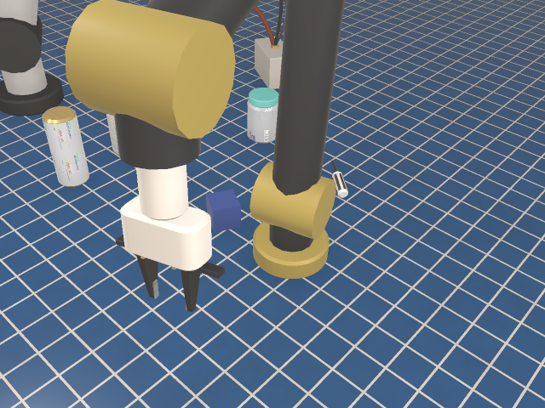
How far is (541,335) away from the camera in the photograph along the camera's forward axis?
0.753 meters

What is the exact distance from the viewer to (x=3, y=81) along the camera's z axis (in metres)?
1.202

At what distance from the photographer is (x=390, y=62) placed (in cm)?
141.4

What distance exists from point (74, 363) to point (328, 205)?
0.391 metres

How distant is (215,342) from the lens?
0.729m

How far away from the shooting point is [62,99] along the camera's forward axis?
1.207 metres

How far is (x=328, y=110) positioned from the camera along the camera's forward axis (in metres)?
0.706

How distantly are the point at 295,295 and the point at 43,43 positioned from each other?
1.048m

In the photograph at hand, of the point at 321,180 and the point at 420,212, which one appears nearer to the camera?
the point at 321,180

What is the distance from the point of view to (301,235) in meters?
0.798

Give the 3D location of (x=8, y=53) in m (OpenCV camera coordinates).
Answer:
(-0.507, -0.291, 1.082)

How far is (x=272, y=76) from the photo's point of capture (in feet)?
4.132

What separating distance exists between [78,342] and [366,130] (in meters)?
0.699

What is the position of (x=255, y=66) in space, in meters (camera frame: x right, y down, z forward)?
(-0.042, -0.332, 1.355)

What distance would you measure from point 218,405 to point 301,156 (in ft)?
1.049

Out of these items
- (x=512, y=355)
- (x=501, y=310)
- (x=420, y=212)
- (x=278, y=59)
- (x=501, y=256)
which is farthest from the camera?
(x=278, y=59)

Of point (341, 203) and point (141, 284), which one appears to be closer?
point (141, 284)

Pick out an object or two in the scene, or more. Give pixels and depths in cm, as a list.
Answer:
- can (65,145): 92.1 cm
- screwdriver (340,182): 97.8 cm
- jar (262,115): 105.7 cm
- block (224,210): 87.4 cm
